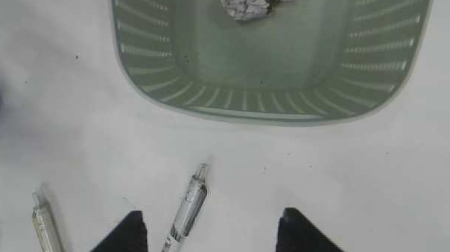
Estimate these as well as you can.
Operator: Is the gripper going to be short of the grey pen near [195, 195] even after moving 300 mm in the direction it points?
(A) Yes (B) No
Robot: (B)
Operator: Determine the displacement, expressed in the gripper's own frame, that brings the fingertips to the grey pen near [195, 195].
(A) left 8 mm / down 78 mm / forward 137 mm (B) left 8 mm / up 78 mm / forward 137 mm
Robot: (A)
